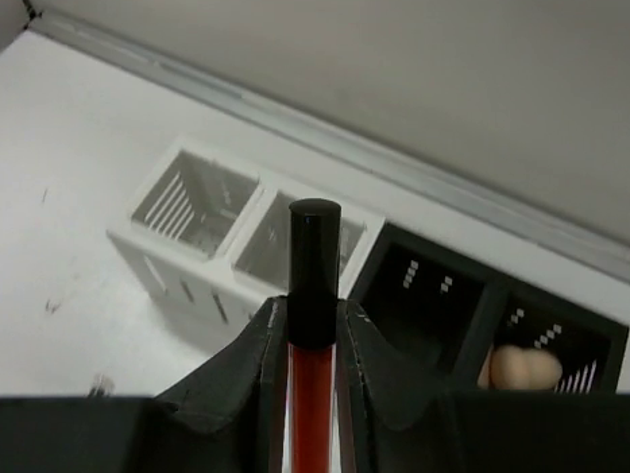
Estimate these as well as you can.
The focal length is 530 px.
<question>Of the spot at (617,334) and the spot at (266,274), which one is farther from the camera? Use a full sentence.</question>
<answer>Out of the spot at (266,274) and the spot at (617,334), the one further from the camera is the spot at (266,274).</answer>
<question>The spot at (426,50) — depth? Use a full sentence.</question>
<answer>The spot at (426,50) appears at a camera distance of 49.3 cm.</answer>
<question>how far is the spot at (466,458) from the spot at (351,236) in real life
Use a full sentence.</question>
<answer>The 3D distance between the spot at (351,236) and the spot at (466,458) comes to 38.5 cm.</answer>
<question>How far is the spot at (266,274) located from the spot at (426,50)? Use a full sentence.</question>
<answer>distance from the spot at (266,274) to the spot at (426,50) is roughly 25.5 cm</answer>
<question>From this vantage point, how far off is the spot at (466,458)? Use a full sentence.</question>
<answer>The depth at the spot at (466,458) is 3.2 cm.</answer>
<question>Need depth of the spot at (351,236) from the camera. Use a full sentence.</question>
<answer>In camera coordinates, the spot at (351,236) has a depth of 41.6 cm.</answer>
